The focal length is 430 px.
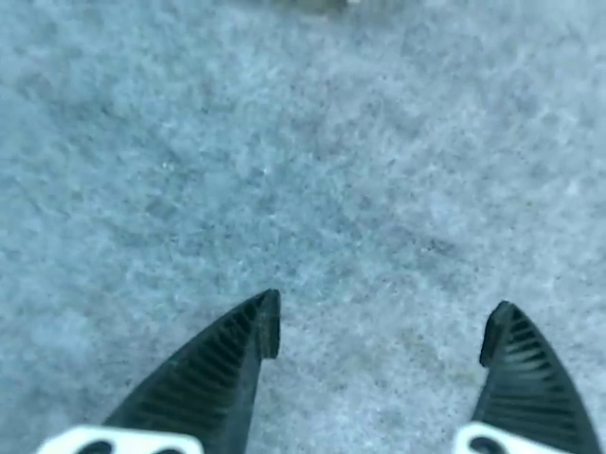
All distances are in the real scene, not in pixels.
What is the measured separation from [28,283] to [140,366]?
0.125 feet

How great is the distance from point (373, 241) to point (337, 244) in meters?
0.010

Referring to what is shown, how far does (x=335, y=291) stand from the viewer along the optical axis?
0.401 ft

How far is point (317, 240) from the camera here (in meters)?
0.120

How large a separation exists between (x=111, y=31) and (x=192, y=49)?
0.83 inches

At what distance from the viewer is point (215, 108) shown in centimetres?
11.4

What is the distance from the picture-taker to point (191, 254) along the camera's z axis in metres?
0.119

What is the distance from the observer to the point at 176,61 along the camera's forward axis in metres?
0.113

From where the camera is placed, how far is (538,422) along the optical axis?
7.9cm

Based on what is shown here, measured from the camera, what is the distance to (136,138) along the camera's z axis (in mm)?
114

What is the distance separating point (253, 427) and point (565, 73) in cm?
13.4

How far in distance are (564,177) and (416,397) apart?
3.02 inches

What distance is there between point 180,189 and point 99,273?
0.033 meters

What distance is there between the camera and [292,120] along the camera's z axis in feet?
0.380

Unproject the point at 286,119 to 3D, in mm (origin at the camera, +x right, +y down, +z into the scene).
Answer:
(-8, -29, 116)

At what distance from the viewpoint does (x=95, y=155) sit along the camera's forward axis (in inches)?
4.51

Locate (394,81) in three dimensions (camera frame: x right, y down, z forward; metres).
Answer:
(0.021, -0.039, 0.116)

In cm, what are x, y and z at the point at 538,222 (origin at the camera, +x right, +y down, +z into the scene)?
(6.4, -0.1, 12.3)
